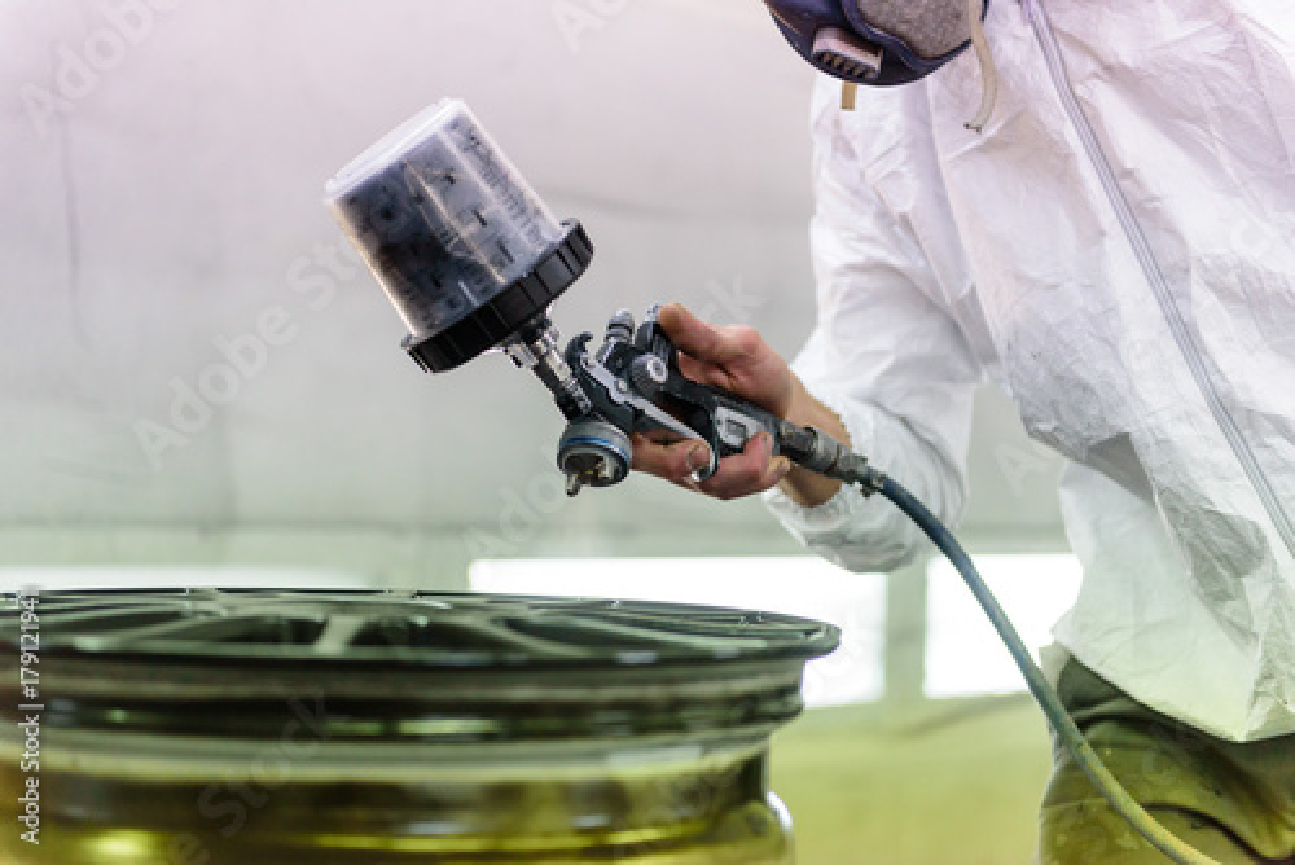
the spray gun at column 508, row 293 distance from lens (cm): 90.3
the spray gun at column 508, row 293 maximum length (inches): 12.2
